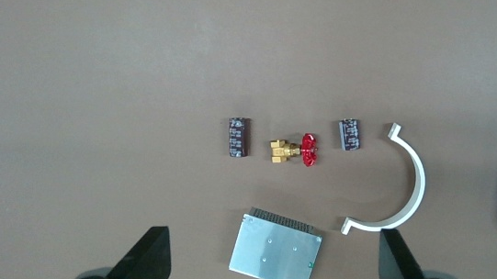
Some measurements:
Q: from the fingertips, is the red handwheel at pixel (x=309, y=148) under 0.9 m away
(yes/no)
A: yes
